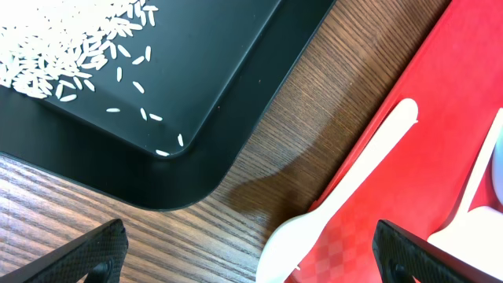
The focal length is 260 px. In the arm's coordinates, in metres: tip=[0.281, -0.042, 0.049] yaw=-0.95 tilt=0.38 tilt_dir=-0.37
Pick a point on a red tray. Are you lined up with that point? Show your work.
Red tray: pixel (451, 79)
Going straight down, the gripper lands at: (217, 174)
Gap right in the picture ≈ 0.178 m
Gap up in the picture ≈ 0.057 m
Picture right, in the arm's axes = (cos(yaw), sin(yaw)) = (cos(-0.95), sin(-0.95)) = (0.582, -0.813)
Picture up, in the arm's axes = (-sin(yaw), cos(yaw)) = (0.813, 0.582)
Move = gap right × picture right + gap up × picture up = 0.178 × (0.582, -0.813) + 0.057 × (0.813, 0.582) = (0.150, -0.112) m
New position = tip + move = (0.281, -0.042) + (0.150, -0.112) = (0.431, -0.154) m
Length of the move = √(0.150² + (-0.112)²) = 0.187 m
Lined up (within 0.02 m)? 0.187 ≥ 0.02, so no
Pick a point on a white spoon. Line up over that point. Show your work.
White spoon: pixel (291, 243)
Going straight down, the gripper lands at: (217, 174)
Gap right in the picture ≈ 0.045 m
Gap up in the picture ≈ -0.048 m
Picture right, in the arm's axes = (cos(yaw), sin(yaw)) = (cos(-0.95), sin(-0.95)) = (0.582, -0.813)
Picture up, in the arm's axes = (-sin(yaw), cos(yaw)) = (0.813, 0.582)
Move = gap right × picture right + gap up × picture up = 0.045 × (0.582, -0.813) + (-0.048) × (0.813, 0.582) = (-0.013, -0.065) m
New position = tip + move = (0.281, -0.042) + (-0.013, -0.065) = (0.268, -0.107) m
Length of the move = √((-0.013)² + (-0.065)²) = 0.066 m
Lined up before the move (within 0.02 m)? 0.066 ≥ 0.02, so no
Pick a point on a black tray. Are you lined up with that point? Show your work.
Black tray: pixel (51, 138)
Going straight down, the gripper lands at: (217, 174)
Gap right in the picture ≈ -0.071 m
Gap up in the picture ≈ 0.032 m
Picture right, in the arm's axes = (cos(yaw), sin(yaw)) = (cos(-0.95), sin(-0.95)) = (0.582, -0.813)
Picture up, in the arm's axes = (-sin(yaw), cos(yaw)) = (0.813, 0.582)
Move = gap right × picture right + gap up × picture up = -0.071 × (0.582, -0.813) + 0.032 × (0.813, 0.582) = (-0.015, 0.076) m
New position = tip + move = (0.281, -0.042) + (-0.015, 0.076) = (0.266, 0.034) m
Length of the move = √((-0.015)² + 0.076²) = 0.077 m
Lined up (within 0.02 m)? 0.077 ≥ 0.02, so no
